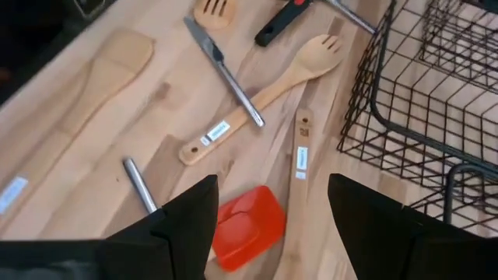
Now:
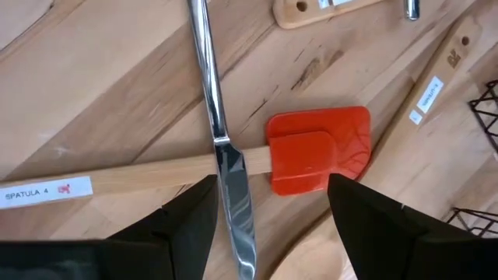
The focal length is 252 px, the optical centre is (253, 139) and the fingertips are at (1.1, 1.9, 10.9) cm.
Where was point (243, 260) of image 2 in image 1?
out of view
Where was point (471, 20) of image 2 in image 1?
[301, 109]
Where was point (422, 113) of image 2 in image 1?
[303, 170]
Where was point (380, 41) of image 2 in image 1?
[255, 144]
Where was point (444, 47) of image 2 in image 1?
[295, 128]
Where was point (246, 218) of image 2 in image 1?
out of view
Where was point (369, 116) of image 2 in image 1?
[269, 189]
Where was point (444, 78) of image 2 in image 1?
[305, 144]
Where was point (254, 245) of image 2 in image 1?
out of view
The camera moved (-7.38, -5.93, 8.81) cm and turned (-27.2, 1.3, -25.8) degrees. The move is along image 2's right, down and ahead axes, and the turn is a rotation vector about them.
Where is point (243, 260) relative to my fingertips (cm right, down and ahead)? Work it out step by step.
In image 1: out of view, so can't triangulate
Estimated depth ≈ 18.1 cm
Right of the camera = (x - centre x) × depth / focal length = (243 - 253) × 18.1 / 252 = -0.7 cm
Down from the camera = (y - centre y) × depth / focal length = (260 - 139) × 18.1 / 252 = 8.7 cm
Offset = (right, down, depth) - fingertips = (-0.7, 8.7, 18.1) - (1.1, 1.9, 10.9) = (-1.8, 6.8, 7.2) cm
Between the fingers? no
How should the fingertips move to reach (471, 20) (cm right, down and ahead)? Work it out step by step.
In image 1: (301, 109)
Lens distortion: small
Corrected for the turn = (301, 109) rotated by (27.2, -1.3, 25.8) degrees = (342, 4)
Shift in x = 342 - 471 = -129 px
Pixels from centre = 342 - 253 = 89 px
Depth = (focal length × move right - pixels from centre × move ahead) / shift = (252 × (-7.38) - 89 × 8.81) / (-129) = (-1859.76 - 784.09) / (-129) = -2643.85 / (-129) = 20.5 cm
Right of the camera ≈ 17.9 cm
Down from the camera ≈ -9.8 cm
Offset = (right, down, depth) - fingertips = (17.9, -9.8, 20.5) - (1.1, 1.9, 10.9) = (16.8, -11.7, 9.6) cm
Between the fingers? no
